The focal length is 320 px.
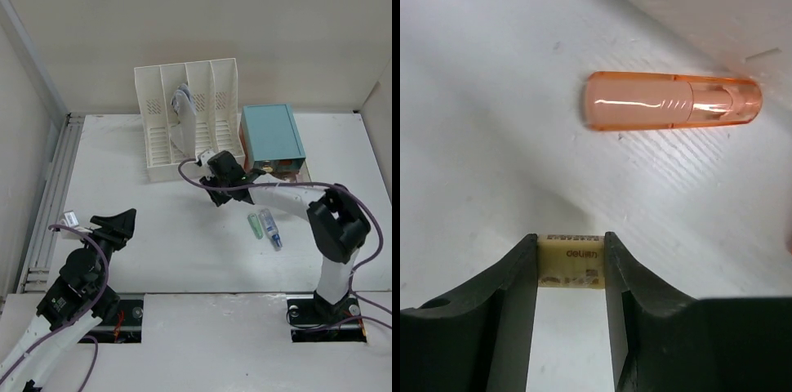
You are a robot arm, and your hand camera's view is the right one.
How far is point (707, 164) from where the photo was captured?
0.544 ft

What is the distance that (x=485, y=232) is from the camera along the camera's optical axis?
0.162 metres

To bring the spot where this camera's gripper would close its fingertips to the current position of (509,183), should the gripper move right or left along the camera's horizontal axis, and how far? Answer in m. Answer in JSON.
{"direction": "left", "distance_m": 0.032}

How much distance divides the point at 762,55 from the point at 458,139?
0.452ft

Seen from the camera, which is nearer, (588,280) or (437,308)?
(437,308)

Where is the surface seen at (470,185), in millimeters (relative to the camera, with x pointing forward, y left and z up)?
(156, 62, 5)

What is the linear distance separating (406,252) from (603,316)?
111 millimetres

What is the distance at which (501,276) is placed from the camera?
92mm

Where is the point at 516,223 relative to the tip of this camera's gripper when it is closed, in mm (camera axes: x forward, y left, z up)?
(14, 30, 6)

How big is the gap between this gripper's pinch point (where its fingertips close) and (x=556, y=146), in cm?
4.5

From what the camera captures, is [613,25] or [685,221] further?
[685,221]

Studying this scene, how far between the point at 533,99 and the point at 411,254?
10.0 cm

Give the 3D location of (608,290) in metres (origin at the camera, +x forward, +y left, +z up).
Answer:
(0.126, -0.005, -0.037)

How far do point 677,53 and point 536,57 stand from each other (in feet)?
0.213

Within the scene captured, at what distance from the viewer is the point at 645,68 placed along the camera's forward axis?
151 millimetres

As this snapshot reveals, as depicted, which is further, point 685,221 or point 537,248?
point 685,221

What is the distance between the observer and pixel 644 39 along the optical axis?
148mm

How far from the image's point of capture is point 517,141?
0.153 meters

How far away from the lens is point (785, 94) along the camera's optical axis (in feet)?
0.518

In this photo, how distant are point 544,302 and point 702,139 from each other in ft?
0.392

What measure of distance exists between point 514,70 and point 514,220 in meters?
0.071

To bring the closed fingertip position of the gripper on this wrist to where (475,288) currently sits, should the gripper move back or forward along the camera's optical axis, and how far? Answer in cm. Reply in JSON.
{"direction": "back", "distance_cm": 6.5}

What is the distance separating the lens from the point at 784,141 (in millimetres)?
167

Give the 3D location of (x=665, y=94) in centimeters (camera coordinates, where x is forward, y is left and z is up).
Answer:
(14.3, -3.1, 4.4)

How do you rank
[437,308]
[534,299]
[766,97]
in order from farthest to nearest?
[766,97]
[534,299]
[437,308]

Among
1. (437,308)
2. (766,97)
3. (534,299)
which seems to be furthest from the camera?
(766,97)

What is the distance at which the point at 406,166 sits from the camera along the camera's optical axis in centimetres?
15.0
